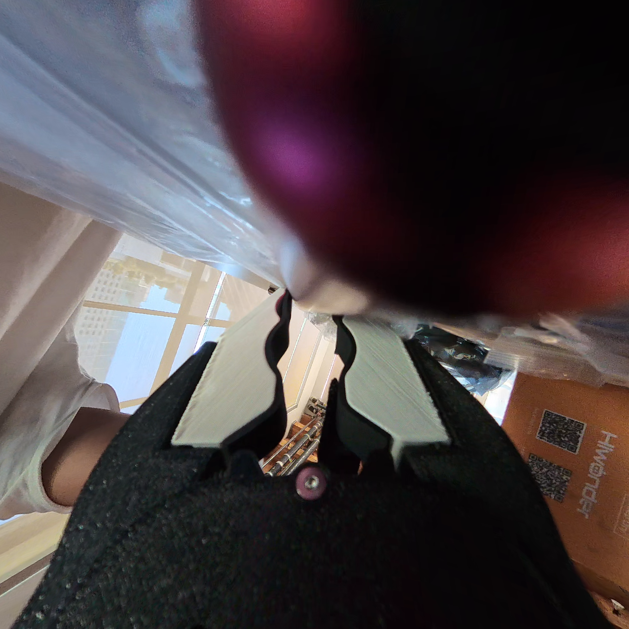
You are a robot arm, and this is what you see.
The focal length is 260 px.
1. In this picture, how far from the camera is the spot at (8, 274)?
about 22.4 cm
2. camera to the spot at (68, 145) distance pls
about 7.1 cm
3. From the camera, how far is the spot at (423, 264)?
about 6.1 cm
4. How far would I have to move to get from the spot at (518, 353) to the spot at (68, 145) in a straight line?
about 17.9 cm
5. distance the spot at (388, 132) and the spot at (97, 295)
about 216.6 cm
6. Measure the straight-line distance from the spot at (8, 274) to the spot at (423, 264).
about 32.9 cm
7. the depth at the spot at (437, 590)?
about 3.9 cm
